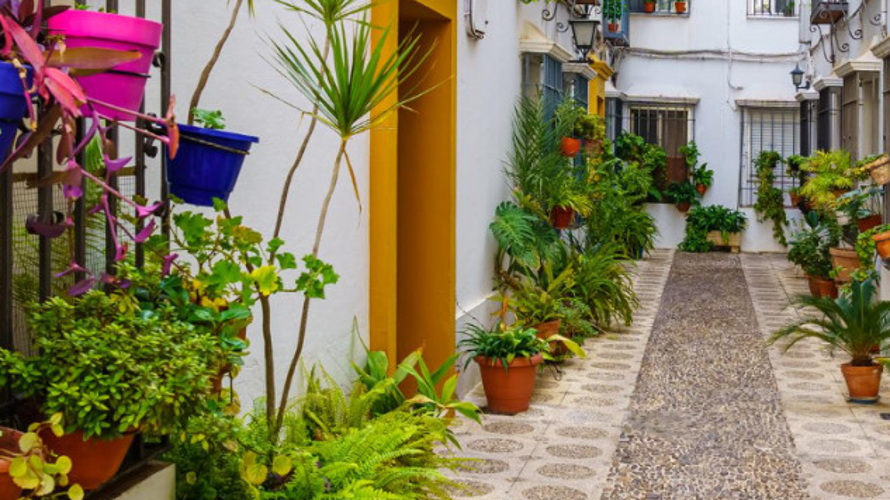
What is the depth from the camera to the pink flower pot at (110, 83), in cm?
227.0
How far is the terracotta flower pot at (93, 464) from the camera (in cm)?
231.1
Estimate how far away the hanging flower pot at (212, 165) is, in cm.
290.0
